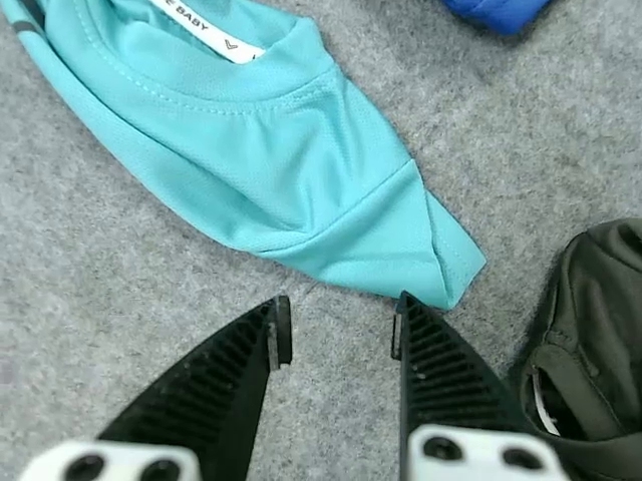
Query: From the camera, how far is the teal shirt seen at [271, 150] (centimeters)? A rough figure will do.
Result: 18 centimetres.
Query: From the camera, how far is the point at [424, 94] (centimeters)? A rough figure will do.
Result: 20 centimetres.
Query: From the camera, how far is the point at [59, 271] (centimeters)? A rough figure will do.
Result: 20 centimetres.
Query: From the camera, how far is the point at [137, 454] (centimeters)? A rough figure will do.
Result: 7 centimetres.
Query: From the camera, how far is the point at [605, 233] (centimeters)? A rough figure will do.
Result: 19 centimetres.
Query: From the camera, how far is the point at [567, 194] (centimeters)? A rough figure will do.
Result: 20 centimetres.
Query: Where along the depth axis is the point at [197, 143], counting from the camera (centimeters)? A rough figure will do.
Result: 17 centimetres.
Query: What's the spatial distance between the point at [605, 233] and the teal shirt seen at [271, 150] (centimeters)? A rough figure will do.
Result: 15 centimetres.
